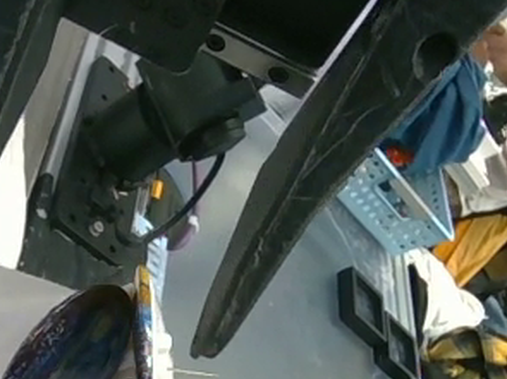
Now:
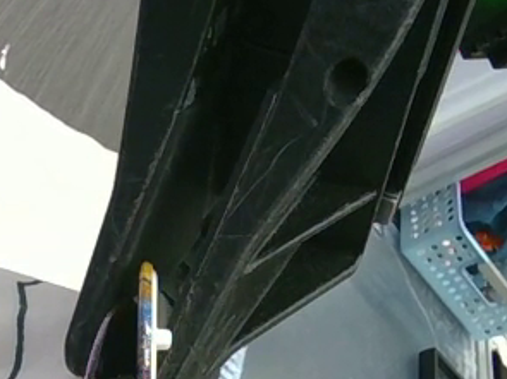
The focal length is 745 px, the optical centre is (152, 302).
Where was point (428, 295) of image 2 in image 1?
[344, 215]
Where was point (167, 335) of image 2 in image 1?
moved
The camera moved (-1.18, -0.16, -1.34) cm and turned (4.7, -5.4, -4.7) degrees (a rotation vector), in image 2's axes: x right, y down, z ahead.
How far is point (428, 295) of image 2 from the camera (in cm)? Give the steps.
Match in image 1: (344, 215)
Lens distortion: small
With the camera's turn undone = (344, 215) rotated by (-4.7, 5.4, 4.7) degrees = (424, 294)
Parallax in x = 424 - 428 = -4 px, too small to triangulate
Depth by eye ≈ 93.1 cm
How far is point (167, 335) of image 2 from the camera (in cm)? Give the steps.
Match in image 1: it moved, so can't triangulate
Depth by eye ≈ 15.0 cm
